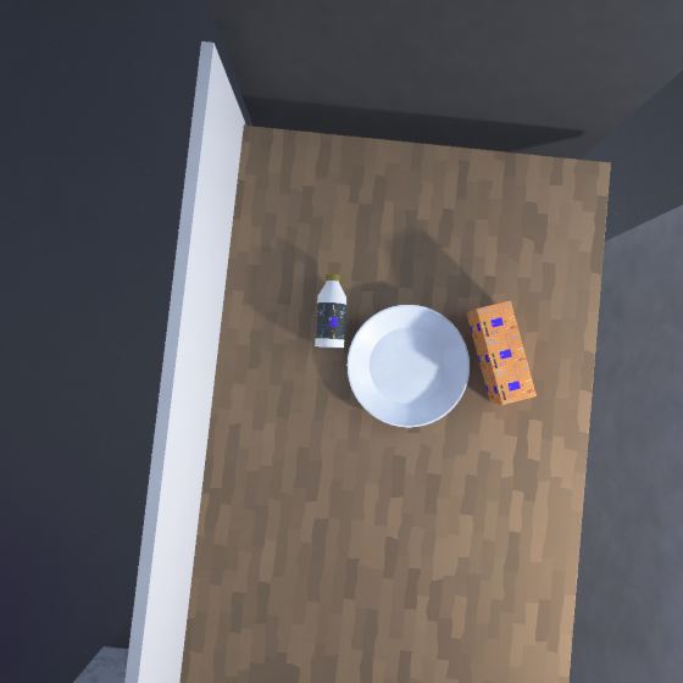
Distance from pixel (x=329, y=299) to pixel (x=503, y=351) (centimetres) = 35
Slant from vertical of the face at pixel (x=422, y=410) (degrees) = 59
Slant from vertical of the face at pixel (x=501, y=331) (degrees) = 90
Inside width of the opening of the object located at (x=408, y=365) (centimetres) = 24
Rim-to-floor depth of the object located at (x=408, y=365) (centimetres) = 3
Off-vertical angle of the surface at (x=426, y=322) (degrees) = 59
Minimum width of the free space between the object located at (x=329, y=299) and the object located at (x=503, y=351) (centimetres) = 25
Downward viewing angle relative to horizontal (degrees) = 87
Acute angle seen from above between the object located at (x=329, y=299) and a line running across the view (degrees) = 87
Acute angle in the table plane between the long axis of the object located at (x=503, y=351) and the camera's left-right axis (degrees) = 76
